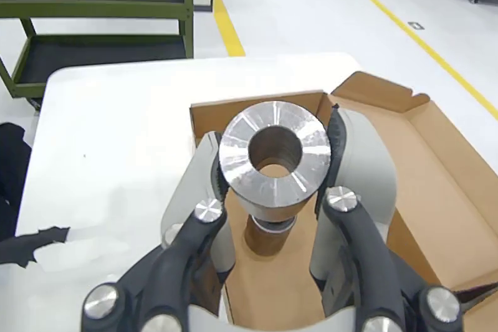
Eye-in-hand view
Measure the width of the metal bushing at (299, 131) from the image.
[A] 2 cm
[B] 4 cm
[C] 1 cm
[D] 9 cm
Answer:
B
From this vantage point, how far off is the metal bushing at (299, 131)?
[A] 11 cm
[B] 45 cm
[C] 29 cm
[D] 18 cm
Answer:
A
